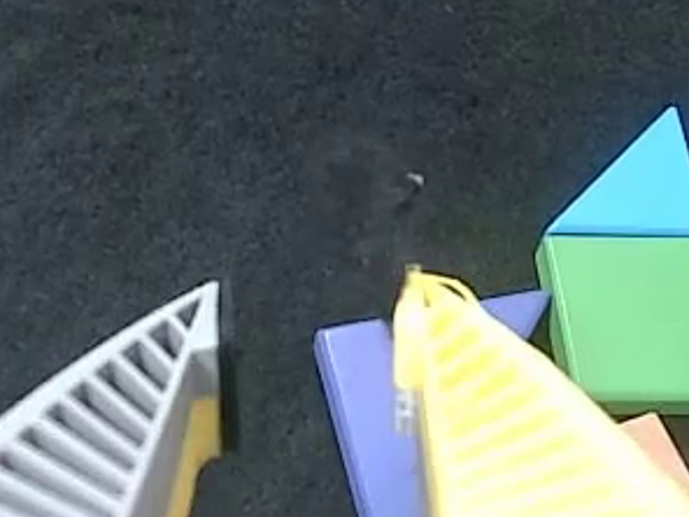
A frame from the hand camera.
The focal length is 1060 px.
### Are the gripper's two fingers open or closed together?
Open, with a gap between them

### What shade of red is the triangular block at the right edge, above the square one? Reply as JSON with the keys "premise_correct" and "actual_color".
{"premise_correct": false, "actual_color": "blue"}

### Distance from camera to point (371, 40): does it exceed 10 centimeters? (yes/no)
Yes.

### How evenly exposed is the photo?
The yellow gripper finger is bright and washed out, while the background surface is dark.

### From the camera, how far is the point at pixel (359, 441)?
Around 18.6 centimeters.

